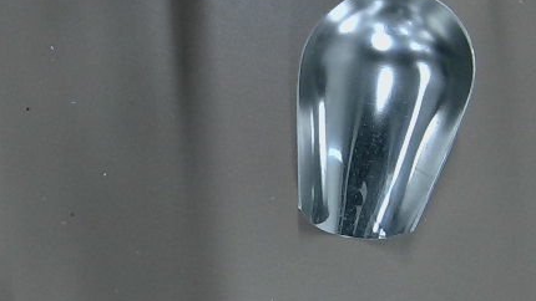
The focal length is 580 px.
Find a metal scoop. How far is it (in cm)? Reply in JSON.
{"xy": [385, 77], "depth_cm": 33.4}
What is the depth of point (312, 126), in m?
0.342
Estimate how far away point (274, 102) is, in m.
0.371
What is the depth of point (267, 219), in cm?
36.7
